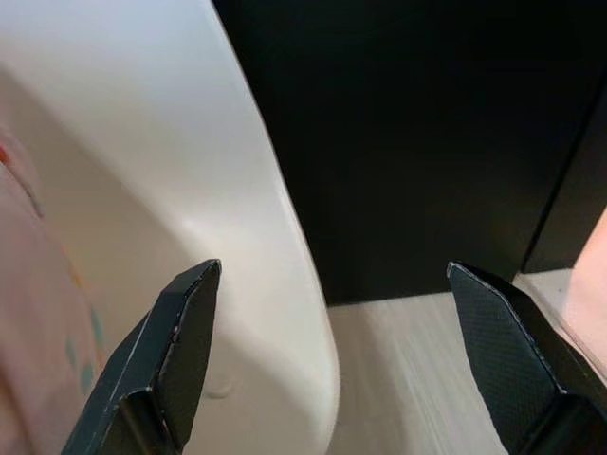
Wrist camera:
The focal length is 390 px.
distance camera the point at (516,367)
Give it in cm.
approx. 8.2 centimeters

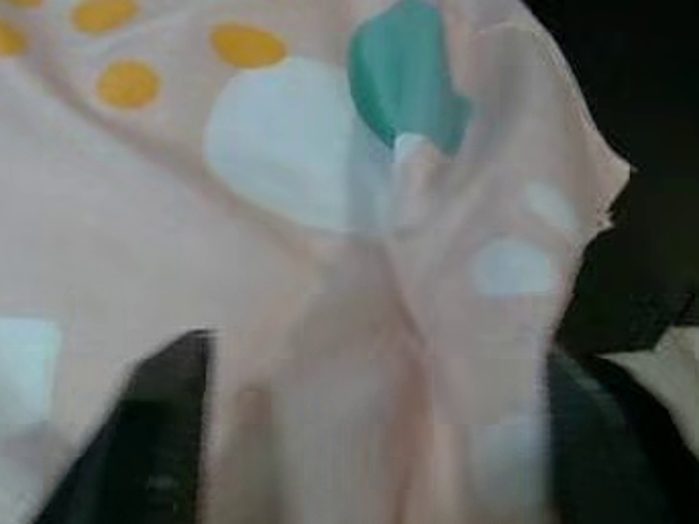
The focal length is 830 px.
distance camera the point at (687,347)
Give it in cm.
approx. 91.8 centimeters

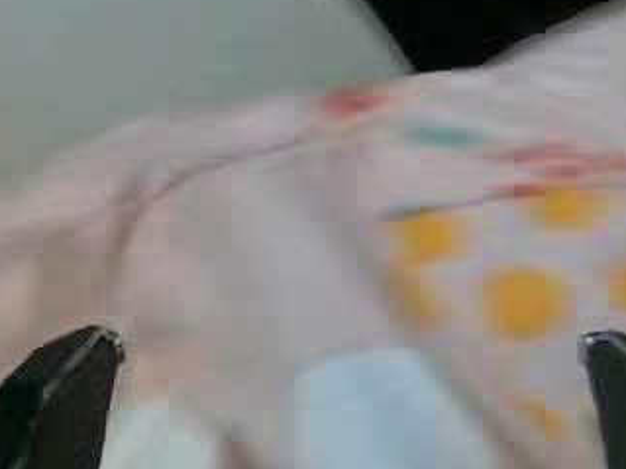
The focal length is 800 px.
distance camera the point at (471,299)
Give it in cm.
approx. 15.1 centimeters

